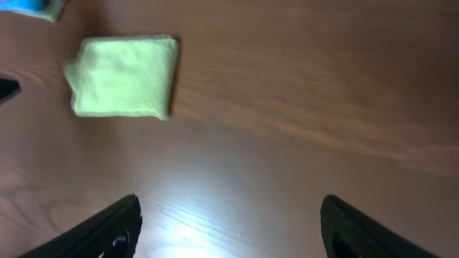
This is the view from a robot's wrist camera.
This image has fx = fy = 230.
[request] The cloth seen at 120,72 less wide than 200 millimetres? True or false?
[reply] true
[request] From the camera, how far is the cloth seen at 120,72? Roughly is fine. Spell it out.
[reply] three hundred fifty-one millimetres
